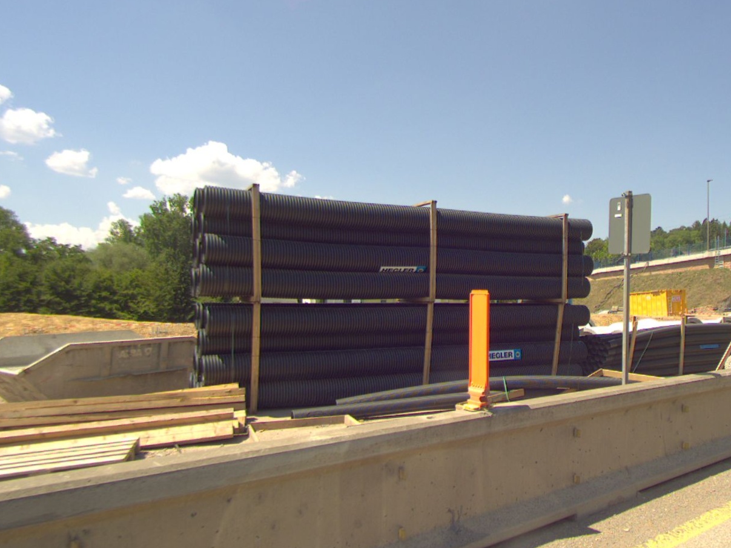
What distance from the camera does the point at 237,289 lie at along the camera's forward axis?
7.46 metres

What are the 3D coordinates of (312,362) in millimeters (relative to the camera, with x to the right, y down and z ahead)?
(-663, 1099, 7892)

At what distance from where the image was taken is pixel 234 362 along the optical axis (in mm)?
7578

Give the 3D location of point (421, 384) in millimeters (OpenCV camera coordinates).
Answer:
(794, 1489, 8309)

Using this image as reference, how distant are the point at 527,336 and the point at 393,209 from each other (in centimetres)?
311

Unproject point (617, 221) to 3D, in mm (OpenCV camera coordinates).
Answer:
(2308, -468, 5303)

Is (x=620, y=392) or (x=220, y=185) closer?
(x=220, y=185)

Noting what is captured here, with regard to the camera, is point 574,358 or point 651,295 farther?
point 651,295

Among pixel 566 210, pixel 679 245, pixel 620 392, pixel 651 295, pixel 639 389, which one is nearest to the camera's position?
pixel 639 389

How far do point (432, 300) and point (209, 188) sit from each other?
127 inches

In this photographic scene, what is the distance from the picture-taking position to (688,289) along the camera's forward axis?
197 ft

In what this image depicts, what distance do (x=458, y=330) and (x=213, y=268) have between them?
364cm

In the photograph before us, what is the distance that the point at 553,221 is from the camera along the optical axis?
9.27 meters

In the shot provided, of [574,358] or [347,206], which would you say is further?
[574,358]

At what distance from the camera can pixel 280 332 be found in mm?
7798

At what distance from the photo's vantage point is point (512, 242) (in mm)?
9229

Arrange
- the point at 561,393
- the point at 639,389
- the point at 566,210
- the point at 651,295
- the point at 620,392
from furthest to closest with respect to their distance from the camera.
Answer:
the point at 651,295 → the point at 566,210 → the point at 620,392 → the point at 561,393 → the point at 639,389

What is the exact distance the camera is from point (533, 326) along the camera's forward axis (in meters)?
9.42

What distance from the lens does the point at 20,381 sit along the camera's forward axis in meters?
9.34

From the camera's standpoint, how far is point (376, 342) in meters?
8.44

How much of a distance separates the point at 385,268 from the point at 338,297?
0.78m

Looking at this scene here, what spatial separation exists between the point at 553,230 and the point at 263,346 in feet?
15.6

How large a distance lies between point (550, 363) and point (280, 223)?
480cm
